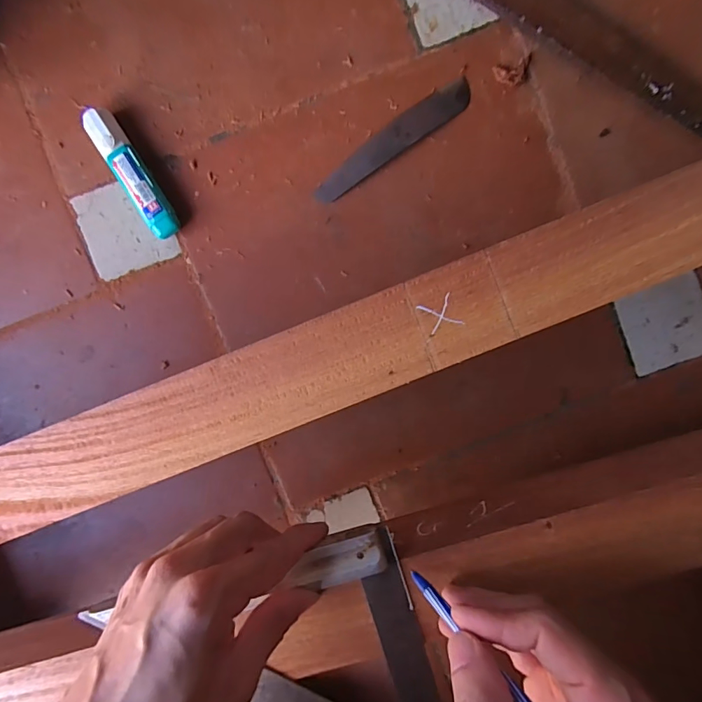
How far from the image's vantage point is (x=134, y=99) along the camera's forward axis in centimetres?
34.6

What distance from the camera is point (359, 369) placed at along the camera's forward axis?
0.829 ft

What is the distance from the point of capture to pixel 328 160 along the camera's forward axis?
34.6cm

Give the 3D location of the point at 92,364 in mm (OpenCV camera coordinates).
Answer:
(-214, 11, 364)

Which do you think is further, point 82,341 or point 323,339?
point 82,341

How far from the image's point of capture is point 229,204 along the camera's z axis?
1.153 ft

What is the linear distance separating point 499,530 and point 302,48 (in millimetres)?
372

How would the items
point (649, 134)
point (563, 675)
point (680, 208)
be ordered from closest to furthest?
1. point (563, 675)
2. point (680, 208)
3. point (649, 134)

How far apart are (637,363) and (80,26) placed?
0.512 metres

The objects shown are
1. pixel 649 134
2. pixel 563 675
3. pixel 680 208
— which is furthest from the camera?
pixel 649 134

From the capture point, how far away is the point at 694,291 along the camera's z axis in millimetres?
344

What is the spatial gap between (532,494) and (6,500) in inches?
12.74

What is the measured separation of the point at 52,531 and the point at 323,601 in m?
0.265

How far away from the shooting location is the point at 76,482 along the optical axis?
0.855ft

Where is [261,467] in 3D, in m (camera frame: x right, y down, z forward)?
(-0.075, 0.098, 0.366)

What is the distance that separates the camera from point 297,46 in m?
0.340

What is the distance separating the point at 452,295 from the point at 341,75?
8.47 inches

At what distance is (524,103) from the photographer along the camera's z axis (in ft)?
1.109

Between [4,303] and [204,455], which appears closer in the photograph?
[204,455]

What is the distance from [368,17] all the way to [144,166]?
0.681ft

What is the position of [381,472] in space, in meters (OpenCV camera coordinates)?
(0.025, 0.101, 0.365)

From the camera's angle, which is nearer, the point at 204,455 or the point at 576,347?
the point at 204,455

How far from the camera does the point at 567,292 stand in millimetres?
246
